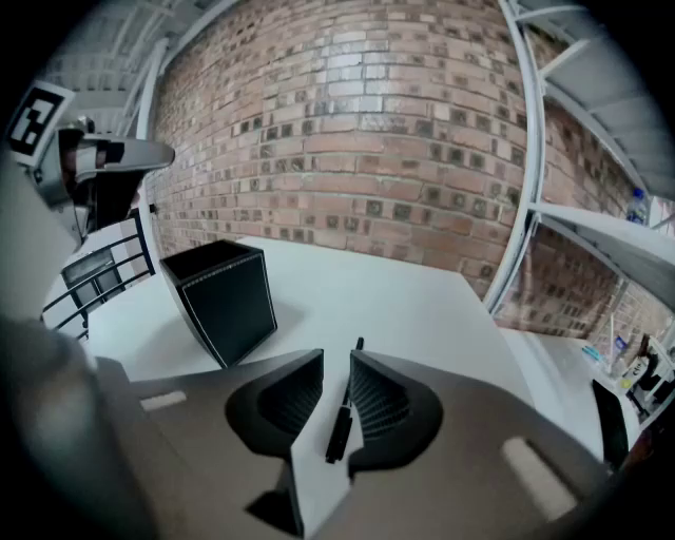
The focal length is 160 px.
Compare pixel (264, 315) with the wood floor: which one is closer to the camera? The camera can't see the wood floor from here.
Pixel (385, 141) nearer to the lens than pixel (265, 155)? yes
Which one is less deep in the scene, the black square pen holder or pixel (434, 214)? The nearer one is the black square pen holder.
What distance is pixel (455, 268) from the camera at (metres)? A rough figure will do. Pixel (455, 268) sits about 0.43 metres away.
